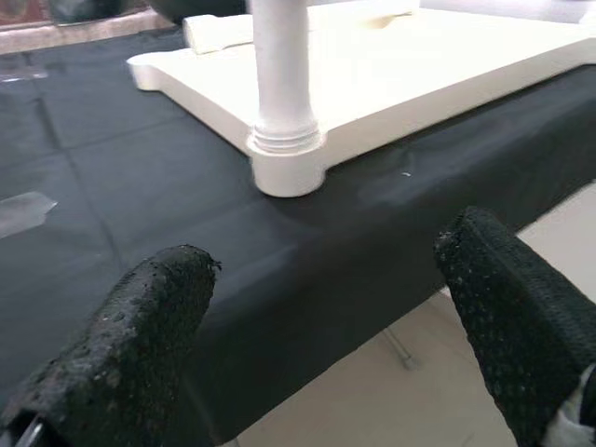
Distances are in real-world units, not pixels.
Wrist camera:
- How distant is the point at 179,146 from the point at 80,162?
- Roughly 8.5 centimeters in a straight line.
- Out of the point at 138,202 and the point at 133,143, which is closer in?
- The point at 138,202 is closest.
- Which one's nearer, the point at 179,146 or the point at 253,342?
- The point at 253,342.
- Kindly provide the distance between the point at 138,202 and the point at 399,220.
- roughly 18.4 centimeters
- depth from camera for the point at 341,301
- The camera is 23.7 centimeters from the point at 341,301.
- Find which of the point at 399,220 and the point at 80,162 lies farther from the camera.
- I think the point at 80,162.
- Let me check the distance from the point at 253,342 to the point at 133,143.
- They're about 24.1 centimeters apart.
